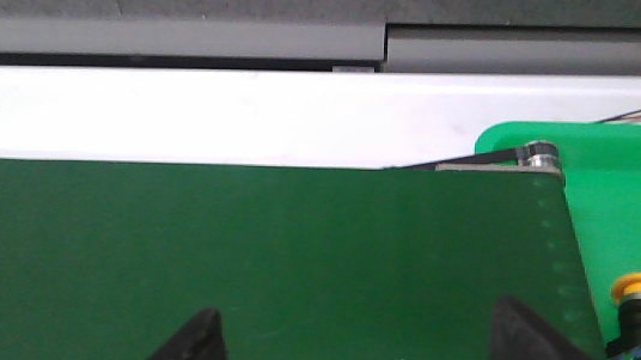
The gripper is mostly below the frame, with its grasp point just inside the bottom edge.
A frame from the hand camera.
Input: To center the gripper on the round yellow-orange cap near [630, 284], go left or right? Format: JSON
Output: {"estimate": "right"}
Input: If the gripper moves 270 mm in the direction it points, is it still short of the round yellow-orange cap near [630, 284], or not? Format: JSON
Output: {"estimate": false}
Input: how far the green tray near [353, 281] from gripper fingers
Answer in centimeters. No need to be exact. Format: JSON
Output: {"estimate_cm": 20}
